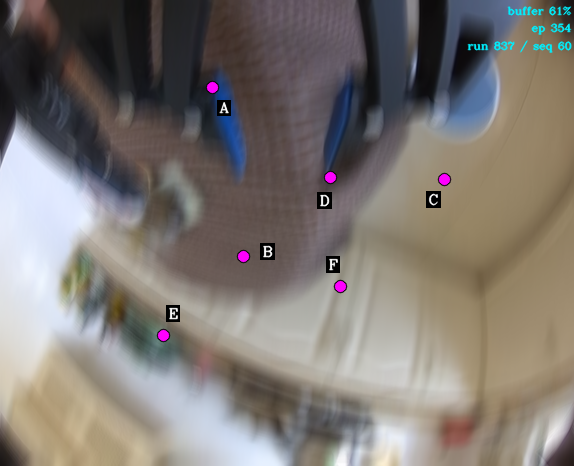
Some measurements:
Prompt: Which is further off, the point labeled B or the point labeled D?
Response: point labeled B

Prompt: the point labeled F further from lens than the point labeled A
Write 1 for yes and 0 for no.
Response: 1

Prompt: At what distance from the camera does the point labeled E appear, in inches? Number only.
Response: 31.1

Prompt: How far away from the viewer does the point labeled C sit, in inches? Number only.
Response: 30.2

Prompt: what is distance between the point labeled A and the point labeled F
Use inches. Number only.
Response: 35.4

